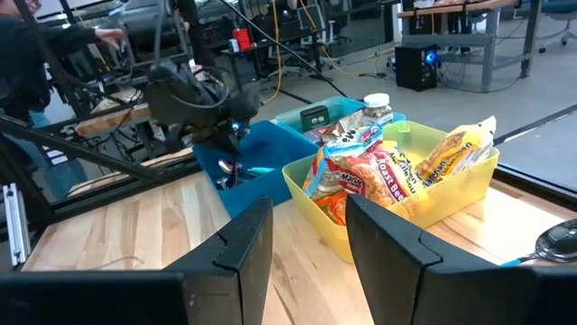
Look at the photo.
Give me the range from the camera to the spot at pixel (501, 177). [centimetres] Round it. 43 centimetres
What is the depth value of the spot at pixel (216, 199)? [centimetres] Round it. 56 centimetres
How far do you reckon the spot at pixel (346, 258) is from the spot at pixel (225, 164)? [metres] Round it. 0.35 metres
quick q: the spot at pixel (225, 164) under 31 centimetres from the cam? No
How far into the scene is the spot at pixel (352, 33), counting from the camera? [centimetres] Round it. 505 centimetres
